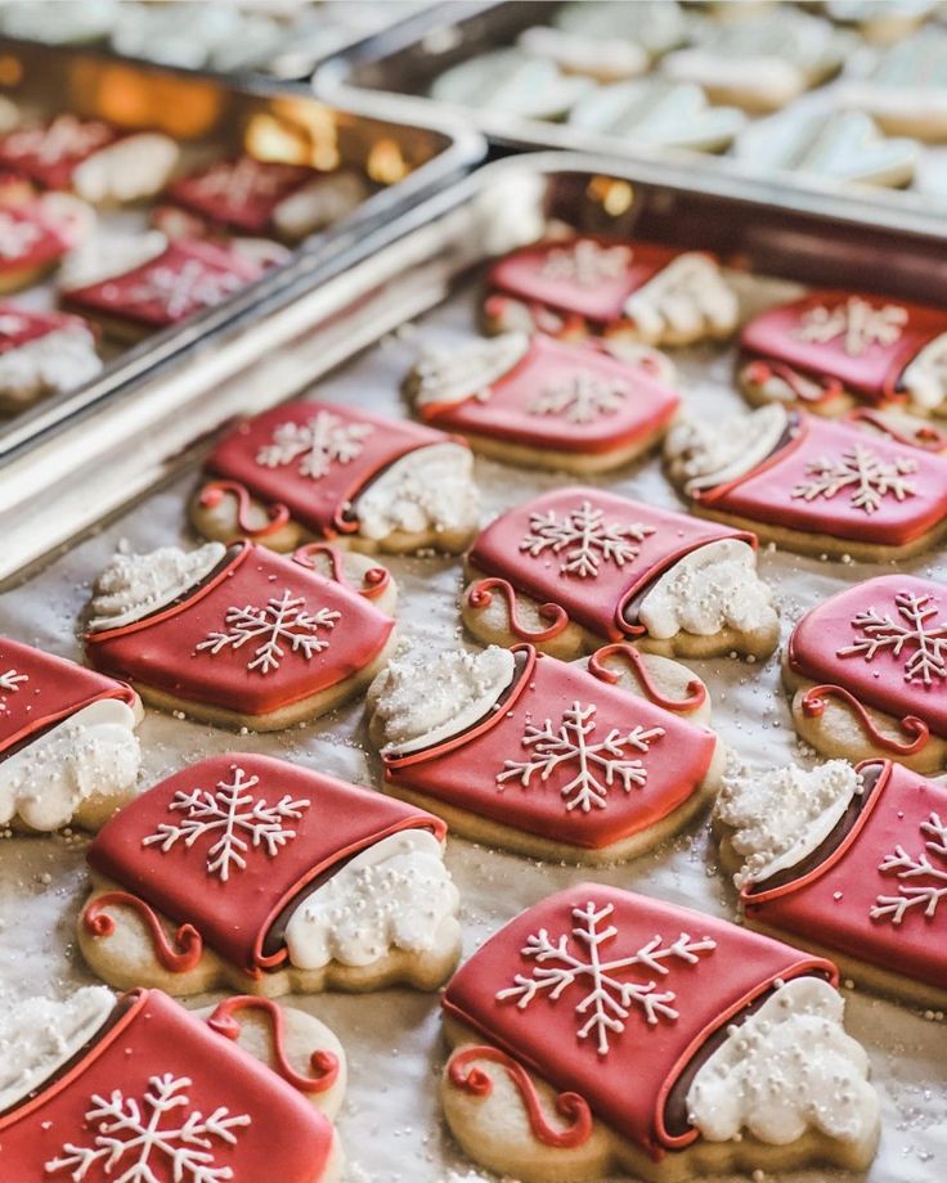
Q1. Estimate how far the red icing curl outline @ 526,1093 lies from pixel 411,442 in the physical scene.
A1. 8.4 inches

Q2. Estimate how far the white royal icing snowflake @ 600,975 lies from pixel 759,954 in the physical scene.
A2. 1.3 inches

Q3. Estimate how far pixel 193,635 lies from pixel 521,823 in the physical scene.
A3. 3.9 inches

